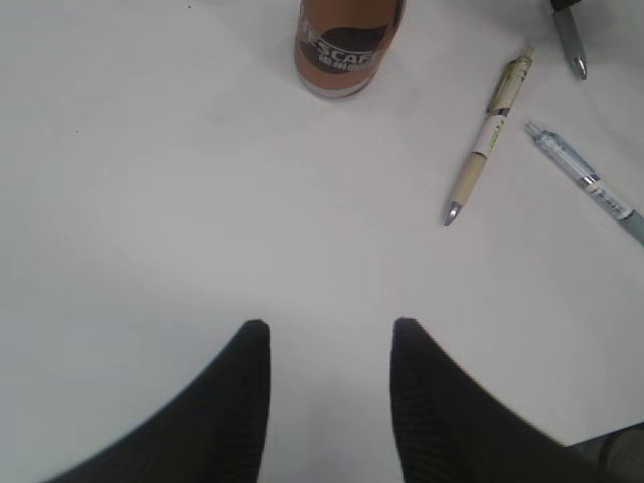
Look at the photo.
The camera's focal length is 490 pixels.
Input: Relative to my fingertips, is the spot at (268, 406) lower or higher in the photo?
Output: lower
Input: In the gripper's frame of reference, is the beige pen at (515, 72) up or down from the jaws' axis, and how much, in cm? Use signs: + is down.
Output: -4.6
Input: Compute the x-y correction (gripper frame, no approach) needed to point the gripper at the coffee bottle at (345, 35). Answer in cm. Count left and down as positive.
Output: -0.9, -7.2
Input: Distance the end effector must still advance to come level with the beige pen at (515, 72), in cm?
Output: 26.9
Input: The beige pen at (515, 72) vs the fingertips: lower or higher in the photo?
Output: higher
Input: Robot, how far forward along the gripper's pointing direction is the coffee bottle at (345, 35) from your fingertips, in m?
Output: 0.180
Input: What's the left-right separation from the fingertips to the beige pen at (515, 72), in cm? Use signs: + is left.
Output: -13.3
